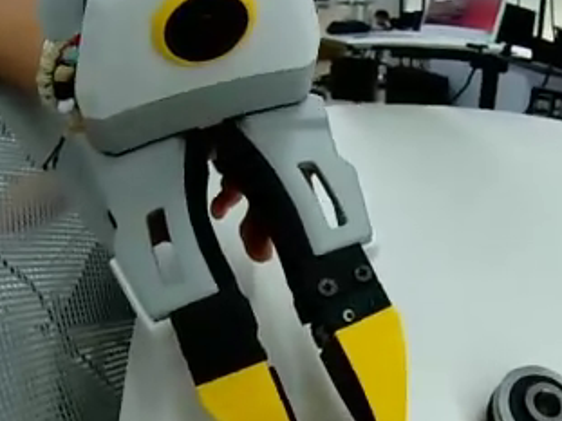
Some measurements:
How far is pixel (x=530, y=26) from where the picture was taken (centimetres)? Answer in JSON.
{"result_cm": 199.3}
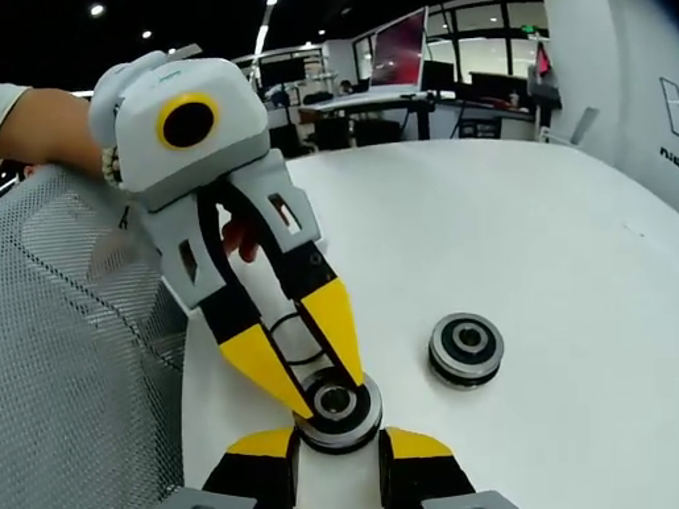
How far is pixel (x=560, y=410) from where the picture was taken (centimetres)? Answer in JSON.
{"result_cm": 9.9}
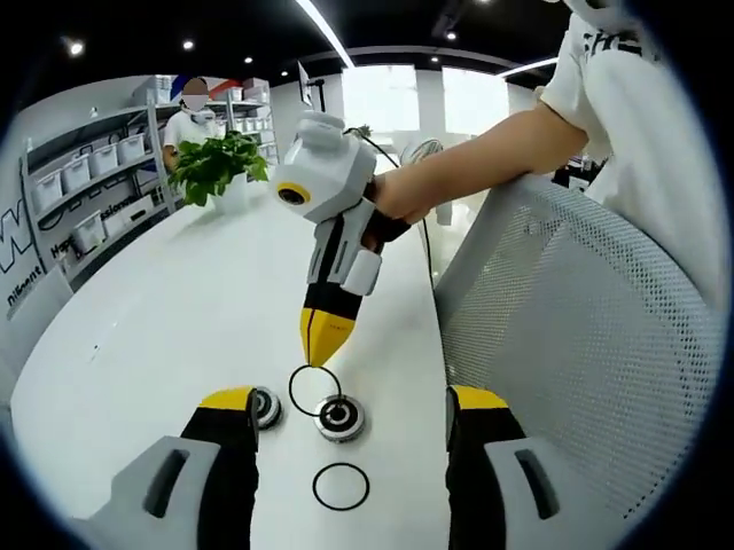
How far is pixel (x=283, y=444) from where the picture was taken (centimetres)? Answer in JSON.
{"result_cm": 16.6}
